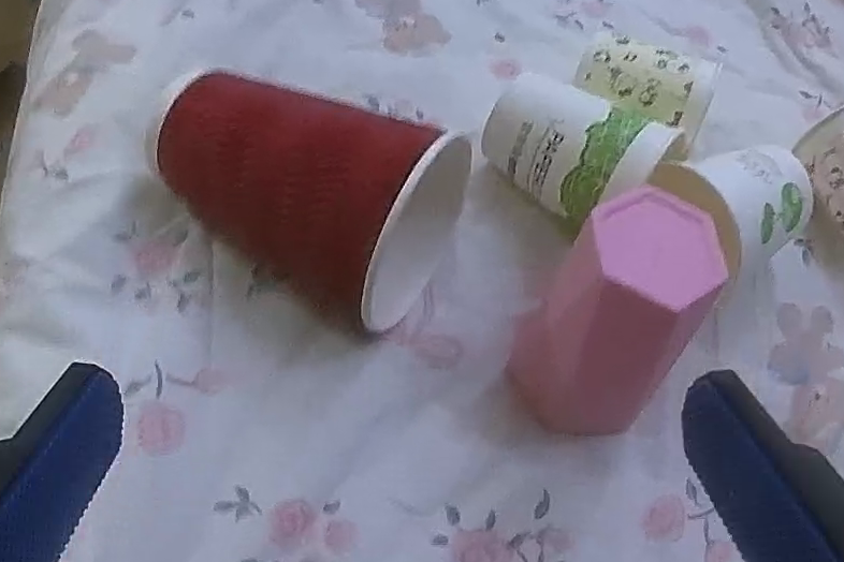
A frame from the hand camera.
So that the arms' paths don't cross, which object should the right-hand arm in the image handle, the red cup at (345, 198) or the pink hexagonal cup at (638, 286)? the pink hexagonal cup
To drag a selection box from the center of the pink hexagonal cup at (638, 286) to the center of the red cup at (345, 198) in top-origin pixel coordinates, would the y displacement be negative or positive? negative
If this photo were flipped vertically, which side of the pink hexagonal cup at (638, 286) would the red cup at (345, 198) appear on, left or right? left
